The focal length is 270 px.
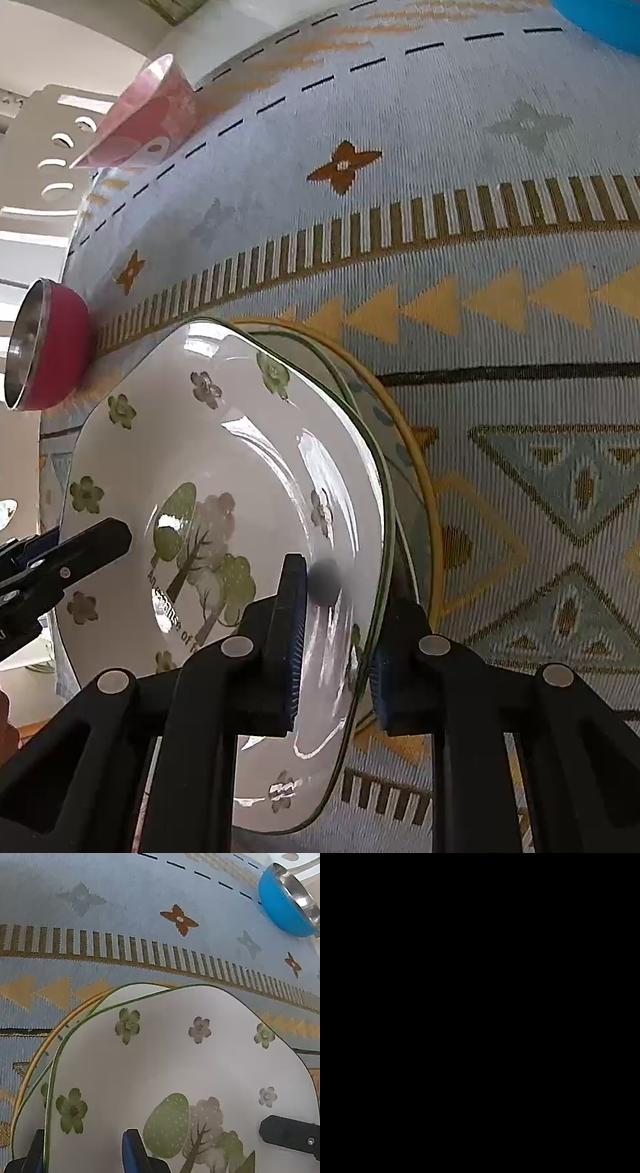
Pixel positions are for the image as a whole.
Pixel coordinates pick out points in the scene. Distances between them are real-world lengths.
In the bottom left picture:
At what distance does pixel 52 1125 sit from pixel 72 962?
5.10 inches

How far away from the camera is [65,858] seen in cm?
22.9

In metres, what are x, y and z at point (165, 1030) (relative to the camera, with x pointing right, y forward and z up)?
(0.003, 0.151, -0.010)

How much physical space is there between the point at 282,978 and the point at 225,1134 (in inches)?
9.39

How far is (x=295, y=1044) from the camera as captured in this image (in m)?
0.291

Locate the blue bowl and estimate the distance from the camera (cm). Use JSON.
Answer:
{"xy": [286, 902], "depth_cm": 31.9}

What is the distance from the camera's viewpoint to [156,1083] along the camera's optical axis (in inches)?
5.70

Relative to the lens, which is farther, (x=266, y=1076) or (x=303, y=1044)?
(x=303, y=1044)

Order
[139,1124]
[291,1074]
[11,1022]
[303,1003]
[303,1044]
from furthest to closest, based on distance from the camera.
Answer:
1. [303,1003]
2. [303,1044]
3. [291,1074]
4. [11,1022]
5. [139,1124]

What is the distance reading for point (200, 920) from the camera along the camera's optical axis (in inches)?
10.94

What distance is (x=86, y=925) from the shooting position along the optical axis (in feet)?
0.676

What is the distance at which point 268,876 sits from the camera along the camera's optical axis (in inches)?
12.99

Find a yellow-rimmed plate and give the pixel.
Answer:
(35, 1078)

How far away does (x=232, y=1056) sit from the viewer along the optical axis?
17.5 centimetres

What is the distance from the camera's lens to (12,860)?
0.201m

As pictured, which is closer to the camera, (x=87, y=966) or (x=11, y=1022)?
(x=11, y=1022)

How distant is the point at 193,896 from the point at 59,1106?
0.897 ft

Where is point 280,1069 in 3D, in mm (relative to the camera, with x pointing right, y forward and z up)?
(88, 178, -35)

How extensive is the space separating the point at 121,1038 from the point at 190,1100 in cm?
5.8
